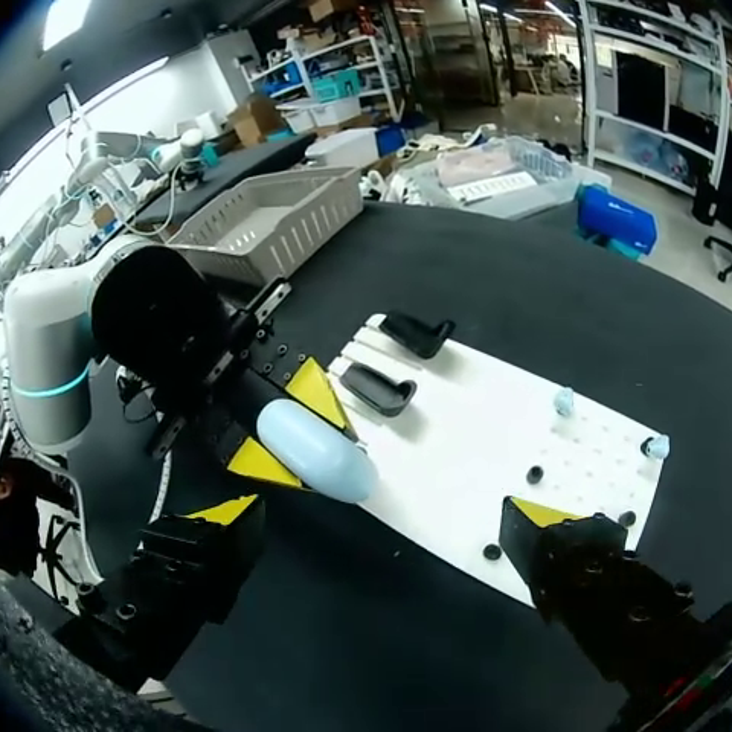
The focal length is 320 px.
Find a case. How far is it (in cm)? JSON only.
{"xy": [319, 449], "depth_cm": 11.1}
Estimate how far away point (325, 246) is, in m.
0.439
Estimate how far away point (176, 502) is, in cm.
26.7
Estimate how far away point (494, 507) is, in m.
0.199
